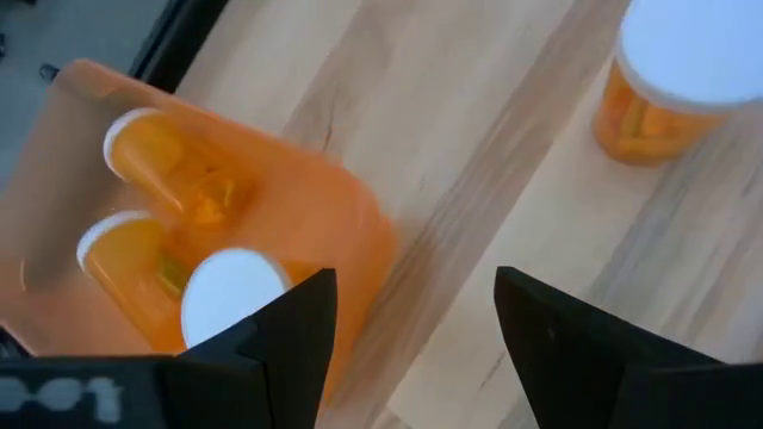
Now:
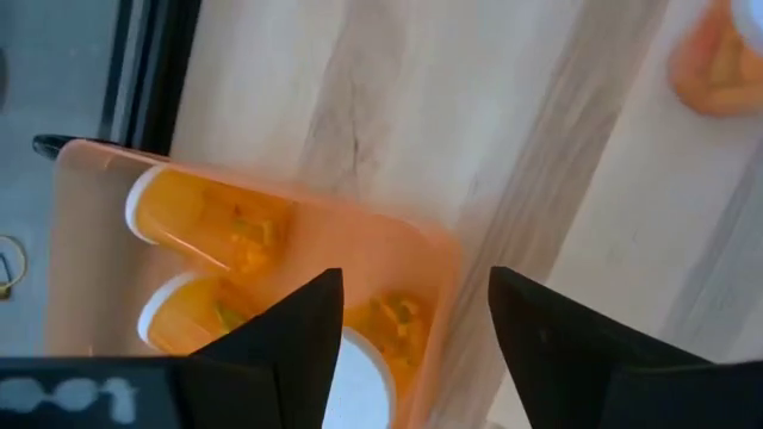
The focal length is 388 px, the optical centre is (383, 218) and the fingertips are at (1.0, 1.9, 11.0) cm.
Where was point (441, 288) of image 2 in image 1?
[372, 273]
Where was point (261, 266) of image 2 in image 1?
[215, 224]
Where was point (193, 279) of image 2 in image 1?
[146, 218]
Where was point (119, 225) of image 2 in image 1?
[97, 155]
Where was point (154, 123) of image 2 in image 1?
[161, 74]
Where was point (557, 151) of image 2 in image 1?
[494, 171]
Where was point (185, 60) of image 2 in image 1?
[203, 35]
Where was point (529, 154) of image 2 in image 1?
[472, 167]
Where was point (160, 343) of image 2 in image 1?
[93, 269]
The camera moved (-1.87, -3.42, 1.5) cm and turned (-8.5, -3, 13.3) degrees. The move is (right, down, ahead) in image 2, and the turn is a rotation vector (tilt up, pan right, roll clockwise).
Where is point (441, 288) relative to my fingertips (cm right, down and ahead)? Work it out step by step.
Match in image 1: (372, 273)
Lens distortion: small
Without the rotation = (372, 273) rotated by (8.5, 3, -13.3) degrees = (398, 214)
Disparity in y = 214 - 288 = -74 px
Pixels from centre = 214 - 218 = -4 px
Depth = (focal length × move down - pixels from centre × move ahead) / disparity = (388 × (-3.42) - (-4) × 1.5) / (-74) = (-1326.96 - (-6)) / (-74) = -1320.96 / (-74) = 17.9 cm
Right of the camera = (x - centre x) × depth / focal length = (441 - 383) × 17.9 / 388 = 2.7 cm
Down from the camera = (y - centre y) × depth / focal length = (288 - 218) × 17.9 / 388 = 3.2 cm
From the fingertips = (right, down, depth) - fingertips = (2.7, 3.2, 17.9) - (1.0, 1.9, 11.0) = (1.7, 1.3, 6.9) cm
Would closing now pinch that exact spot? no
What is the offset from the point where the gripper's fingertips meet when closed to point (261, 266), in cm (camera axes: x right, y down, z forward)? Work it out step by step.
Match in image 1: (215, 224)
Lens distortion: small
Without the rotation = (215, 224) rotated by (8.5, 3, -13.3) degrees = (237, 203)
Disparity in y = 203 - 266 = -63 px
Pixels from centre = 203 - 218 = -15 px
Depth = (focal length × move down - pixels from centre × move ahead) / disparity = (388 × (-3.42) - (-15) × 1.5) / (-63) = (-1326.96 - (-22.5)) / (-63) = -1304.46 / (-63) = 20.7 cm
Right of the camera = (x - centre x) × depth / focal length = (261 - 383) × 20.7 / 388 = -6.5 cm
Down from the camera = (y - centre y) × depth / focal length = (266 - 218) × 20.7 / 388 = 2.6 cm
From the fingertips = (right, down, depth) - fingertips = (-6.5, 2.6, 20.7) - (1.0, 1.9, 11.0) = (-7.5, 0.7, 9.7) cm
Would closing now pinch that exact spot? no
